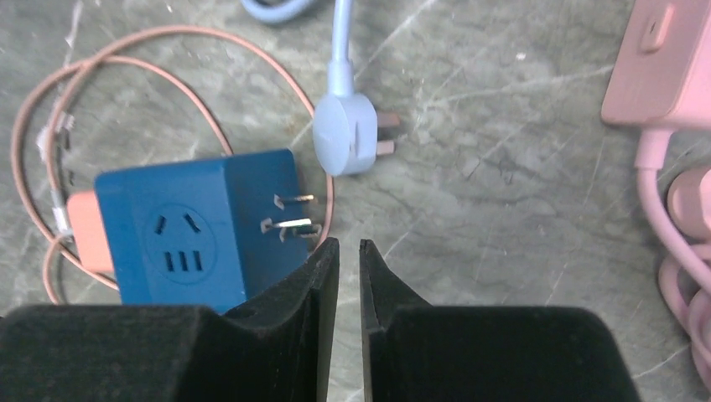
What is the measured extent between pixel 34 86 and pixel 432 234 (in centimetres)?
22.4

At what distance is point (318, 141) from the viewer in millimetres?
170

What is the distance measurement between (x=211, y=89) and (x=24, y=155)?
4.46 inches

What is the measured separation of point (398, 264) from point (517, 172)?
0.078 metres

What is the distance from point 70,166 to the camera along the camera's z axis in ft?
0.646

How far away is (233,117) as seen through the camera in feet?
0.614

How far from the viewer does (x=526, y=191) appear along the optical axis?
0.612ft

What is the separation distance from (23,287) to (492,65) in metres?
0.291

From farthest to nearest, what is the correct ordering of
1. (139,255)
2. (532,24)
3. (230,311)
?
(532,24) → (139,255) → (230,311)

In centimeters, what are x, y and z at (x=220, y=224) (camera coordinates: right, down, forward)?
(-5.1, 0.9, 13.0)

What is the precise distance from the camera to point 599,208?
0.186 metres

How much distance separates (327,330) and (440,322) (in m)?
0.072

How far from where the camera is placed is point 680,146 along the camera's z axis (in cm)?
17.8

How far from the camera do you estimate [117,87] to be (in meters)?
0.187

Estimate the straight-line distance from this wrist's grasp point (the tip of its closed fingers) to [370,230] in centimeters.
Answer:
4.7

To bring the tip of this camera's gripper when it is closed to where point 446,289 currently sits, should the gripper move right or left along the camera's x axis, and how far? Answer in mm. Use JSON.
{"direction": "right", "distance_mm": 52}

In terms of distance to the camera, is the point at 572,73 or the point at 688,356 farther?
the point at 688,356

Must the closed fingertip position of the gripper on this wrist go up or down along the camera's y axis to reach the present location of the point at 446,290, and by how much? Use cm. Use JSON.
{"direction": "down", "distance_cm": 3.1}

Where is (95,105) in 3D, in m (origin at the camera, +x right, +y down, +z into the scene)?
(-0.141, -0.050, 0.190)

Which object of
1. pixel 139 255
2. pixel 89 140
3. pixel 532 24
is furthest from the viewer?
pixel 89 140

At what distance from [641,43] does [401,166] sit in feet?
0.387

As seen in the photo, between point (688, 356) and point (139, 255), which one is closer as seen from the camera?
point (139, 255)

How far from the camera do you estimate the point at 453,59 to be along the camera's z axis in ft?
0.578

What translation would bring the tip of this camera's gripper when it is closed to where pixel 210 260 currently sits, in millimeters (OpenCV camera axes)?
(-50, 4, -16)

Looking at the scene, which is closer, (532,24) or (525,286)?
(532,24)

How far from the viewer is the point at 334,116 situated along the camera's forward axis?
0.504ft

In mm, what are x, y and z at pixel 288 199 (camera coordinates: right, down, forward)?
(-35, 0, 172)
